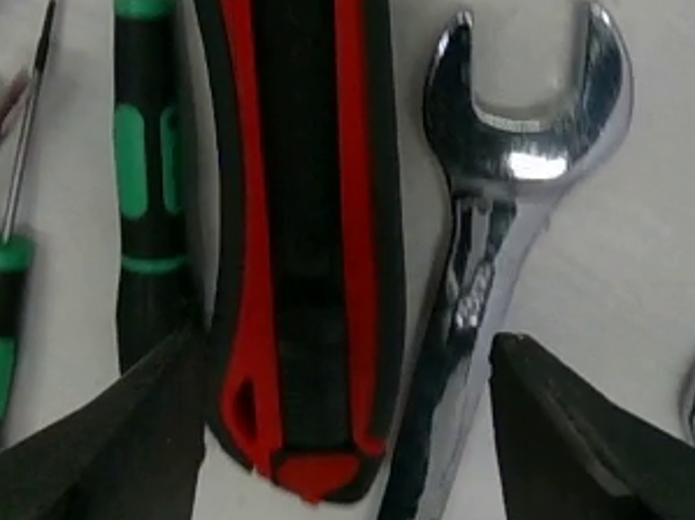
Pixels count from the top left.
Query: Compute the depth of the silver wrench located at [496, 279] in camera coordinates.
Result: 18.4 cm
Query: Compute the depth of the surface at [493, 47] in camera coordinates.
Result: 16.3 cm
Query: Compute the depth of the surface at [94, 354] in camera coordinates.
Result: 19.4 cm
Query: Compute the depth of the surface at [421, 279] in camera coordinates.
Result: 18.5 cm
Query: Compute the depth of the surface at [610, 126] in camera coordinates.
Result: 16.8 cm
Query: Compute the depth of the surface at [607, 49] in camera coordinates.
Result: 16.2 cm
